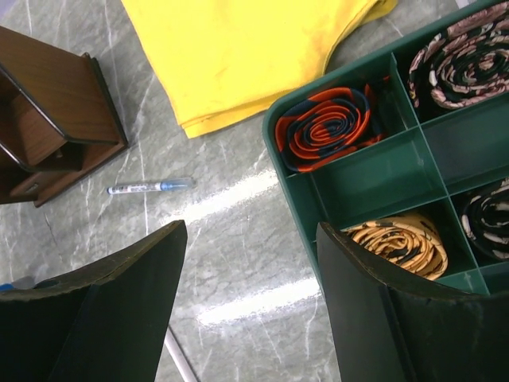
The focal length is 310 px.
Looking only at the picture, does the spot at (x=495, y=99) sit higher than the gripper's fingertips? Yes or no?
Yes.
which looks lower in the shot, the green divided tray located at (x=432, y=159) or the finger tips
The finger tips.
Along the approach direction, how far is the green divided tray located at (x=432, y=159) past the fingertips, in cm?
9.5
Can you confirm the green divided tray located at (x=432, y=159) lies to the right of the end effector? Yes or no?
Yes.
